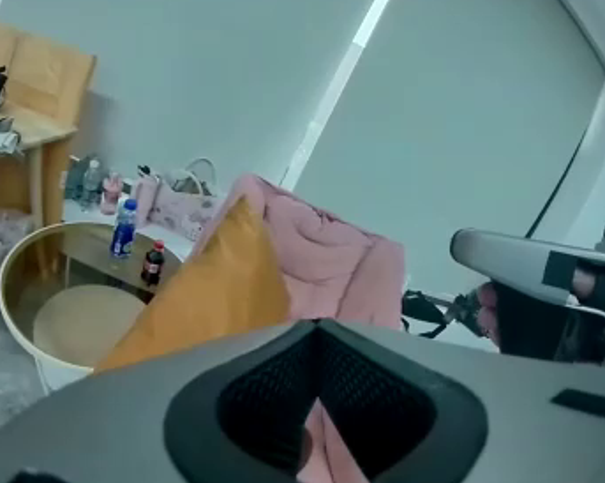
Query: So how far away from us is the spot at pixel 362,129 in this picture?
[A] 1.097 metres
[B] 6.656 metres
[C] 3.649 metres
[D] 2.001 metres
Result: A
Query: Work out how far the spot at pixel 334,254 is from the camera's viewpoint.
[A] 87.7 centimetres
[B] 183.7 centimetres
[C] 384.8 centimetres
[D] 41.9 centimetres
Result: A
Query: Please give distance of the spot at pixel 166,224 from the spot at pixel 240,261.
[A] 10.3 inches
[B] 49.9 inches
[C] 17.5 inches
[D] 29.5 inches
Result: D
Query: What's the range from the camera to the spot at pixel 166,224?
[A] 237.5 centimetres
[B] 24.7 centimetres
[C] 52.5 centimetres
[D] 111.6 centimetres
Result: D
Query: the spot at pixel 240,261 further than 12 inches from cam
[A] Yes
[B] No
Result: A
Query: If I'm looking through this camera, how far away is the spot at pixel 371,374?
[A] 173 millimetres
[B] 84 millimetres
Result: B
